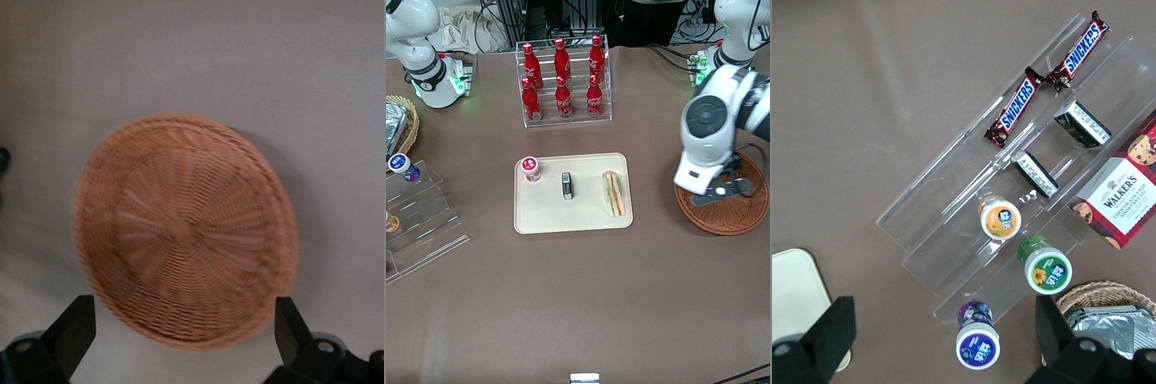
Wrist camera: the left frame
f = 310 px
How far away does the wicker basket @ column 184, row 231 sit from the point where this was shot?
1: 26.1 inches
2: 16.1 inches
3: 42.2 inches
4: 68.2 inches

2

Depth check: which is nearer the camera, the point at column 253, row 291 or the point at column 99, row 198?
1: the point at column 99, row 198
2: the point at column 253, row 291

2

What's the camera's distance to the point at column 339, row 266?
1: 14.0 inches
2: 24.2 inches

1

